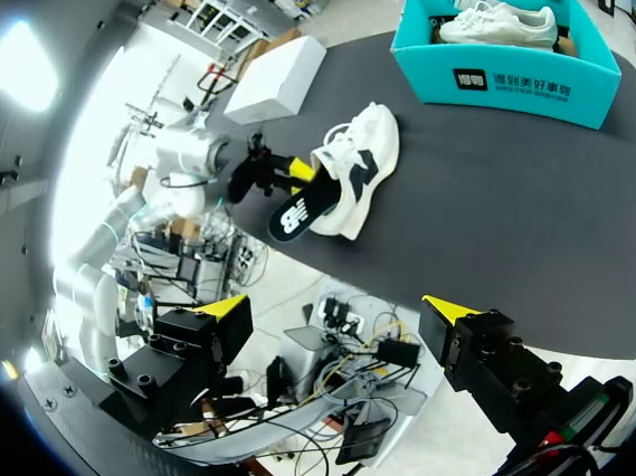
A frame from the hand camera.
The estimated width of the insole is 0.050 m.
Measured from the camera, the farther of the white shoebox at (272, 89) and the insole is the white shoebox.
Seen from the camera, the teal shoebox at (440, 82) lies at a depth of 0.351 m.
The Euclidean distance from the white shoebox at (272, 89) to the teal shoebox at (440, 82) measures 0.497 m.
